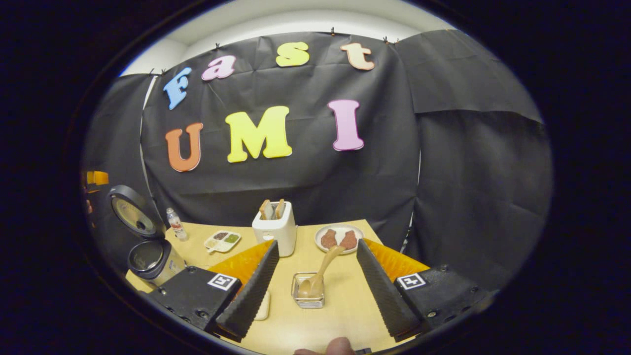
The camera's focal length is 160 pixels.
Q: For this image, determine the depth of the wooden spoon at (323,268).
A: It's 33.0 cm away.
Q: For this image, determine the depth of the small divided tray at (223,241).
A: It's 57.5 cm away.
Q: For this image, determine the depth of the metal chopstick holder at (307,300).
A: It's 26.2 cm away.
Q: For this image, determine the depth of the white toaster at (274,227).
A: It's 48.0 cm away.
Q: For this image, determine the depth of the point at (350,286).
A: It's 35.6 cm away.
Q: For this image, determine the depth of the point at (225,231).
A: It's 65.9 cm away.
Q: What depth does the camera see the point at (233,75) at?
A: It's about 63.9 cm away.
